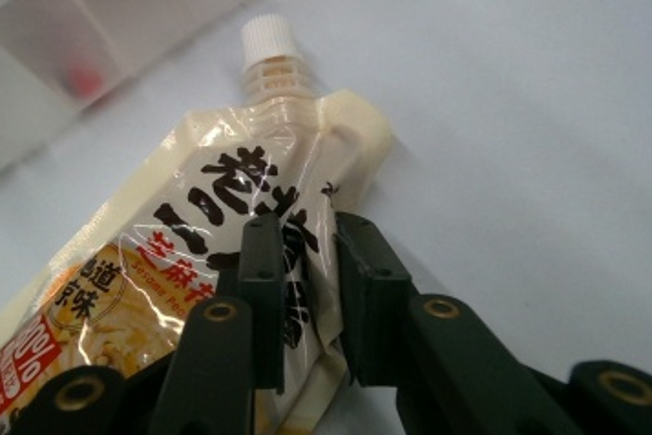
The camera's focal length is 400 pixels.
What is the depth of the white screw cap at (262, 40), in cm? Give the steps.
Actual span: about 1.5 cm
Edges: (244, 44), (292, 35)
Span in pixels = sqrt((292 - 244)^2 + (44 - 35)^2) = 49 px
Depth = focal length * actual span / span in pixels = 400 * 1.5 / 49 = 12.2 cm
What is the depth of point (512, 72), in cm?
12.5
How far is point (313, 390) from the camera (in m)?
0.098
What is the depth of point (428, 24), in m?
0.136
